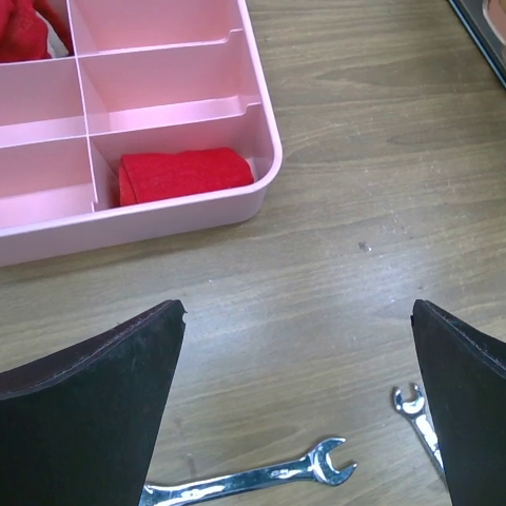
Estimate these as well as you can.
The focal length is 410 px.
Would the centre of the photo get closer to the small silver wrench at pixel (413, 410) if the small silver wrench at pixel (413, 410) were nudged slightly leftward? yes
A gripper heading camera-right to come level with the small silver wrench at pixel (413, 410) halts here. Which error is this, overshot or stopped short? stopped short
